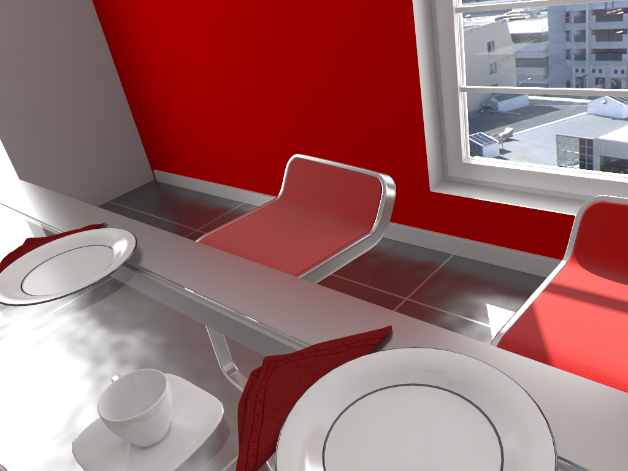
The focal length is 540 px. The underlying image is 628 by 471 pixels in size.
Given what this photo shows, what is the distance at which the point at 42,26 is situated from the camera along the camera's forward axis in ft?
11.3

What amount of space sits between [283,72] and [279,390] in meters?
2.42

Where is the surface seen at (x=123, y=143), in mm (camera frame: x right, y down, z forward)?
(-1397, -677, 3990)

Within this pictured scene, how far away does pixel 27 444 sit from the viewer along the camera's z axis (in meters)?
0.52

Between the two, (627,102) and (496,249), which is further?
(496,249)

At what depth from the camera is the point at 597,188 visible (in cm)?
205

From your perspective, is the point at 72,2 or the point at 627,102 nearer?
the point at 627,102

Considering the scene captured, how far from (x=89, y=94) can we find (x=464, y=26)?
268 centimetres

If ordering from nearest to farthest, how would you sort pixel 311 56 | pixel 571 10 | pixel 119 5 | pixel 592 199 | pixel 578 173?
1. pixel 592 199
2. pixel 571 10
3. pixel 578 173
4. pixel 311 56
5. pixel 119 5

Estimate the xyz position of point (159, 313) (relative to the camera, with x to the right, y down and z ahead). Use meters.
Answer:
(-0.19, 0.10, 0.68)

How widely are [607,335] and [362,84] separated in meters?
1.79

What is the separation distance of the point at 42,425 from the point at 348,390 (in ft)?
1.02

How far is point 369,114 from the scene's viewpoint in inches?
97.9

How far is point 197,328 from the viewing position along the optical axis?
0.64m

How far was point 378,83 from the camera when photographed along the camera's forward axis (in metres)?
2.37

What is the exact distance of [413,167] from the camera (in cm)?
246

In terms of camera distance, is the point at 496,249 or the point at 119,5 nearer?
the point at 496,249

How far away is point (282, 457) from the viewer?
0.44 meters

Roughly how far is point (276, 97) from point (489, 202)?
1.25 metres

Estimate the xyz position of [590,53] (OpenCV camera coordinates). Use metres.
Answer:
(0.95, -0.63, 1.87)

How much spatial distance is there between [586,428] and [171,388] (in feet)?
1.22

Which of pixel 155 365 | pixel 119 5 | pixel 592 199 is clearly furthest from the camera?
pixel 119 5

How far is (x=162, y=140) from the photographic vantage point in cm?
388
